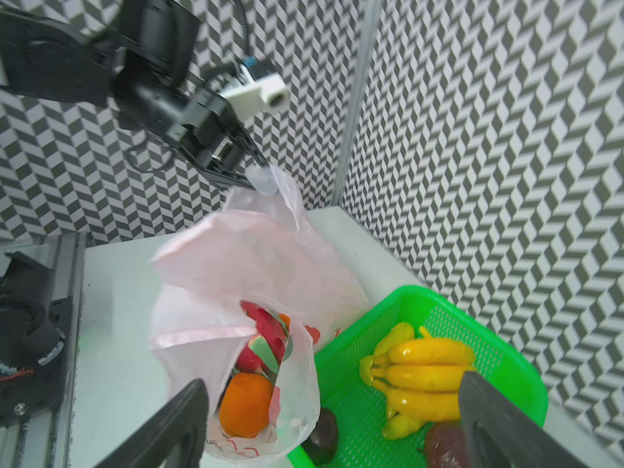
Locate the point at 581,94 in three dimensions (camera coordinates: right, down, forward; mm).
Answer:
(410, -201, 393)

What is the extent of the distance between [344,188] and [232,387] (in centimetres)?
71.6

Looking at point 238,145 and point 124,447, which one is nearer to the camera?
point 124,447

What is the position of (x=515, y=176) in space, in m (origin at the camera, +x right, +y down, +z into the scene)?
(0.380, -0.102, 0.480)

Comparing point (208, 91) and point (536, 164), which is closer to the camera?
point (208, 91)

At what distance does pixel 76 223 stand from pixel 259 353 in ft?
1.862

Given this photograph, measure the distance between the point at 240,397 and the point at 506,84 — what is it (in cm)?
65.2

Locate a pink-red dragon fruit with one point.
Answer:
[263,344]

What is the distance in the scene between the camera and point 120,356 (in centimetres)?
42.8

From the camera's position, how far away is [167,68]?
0.889 ft

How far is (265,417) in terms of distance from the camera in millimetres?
338

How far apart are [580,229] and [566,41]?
27.6cm

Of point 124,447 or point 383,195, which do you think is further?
point 383,195

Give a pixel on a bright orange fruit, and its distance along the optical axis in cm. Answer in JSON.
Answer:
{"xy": [246, 405], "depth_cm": 33.3}

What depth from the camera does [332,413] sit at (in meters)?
0.356

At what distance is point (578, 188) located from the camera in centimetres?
40.6

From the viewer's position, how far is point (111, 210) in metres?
0.651

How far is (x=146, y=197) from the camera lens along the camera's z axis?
67.3 cm

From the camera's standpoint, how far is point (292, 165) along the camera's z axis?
2.725ft
